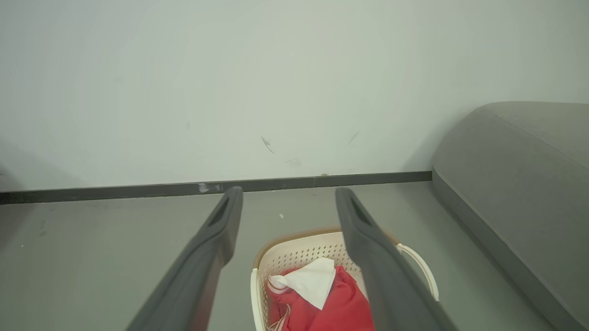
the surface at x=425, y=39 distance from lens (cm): 54.3
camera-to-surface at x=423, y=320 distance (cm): 5.3
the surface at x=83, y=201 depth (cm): 65.2
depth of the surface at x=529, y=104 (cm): 57.1
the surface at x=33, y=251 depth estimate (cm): 51.6
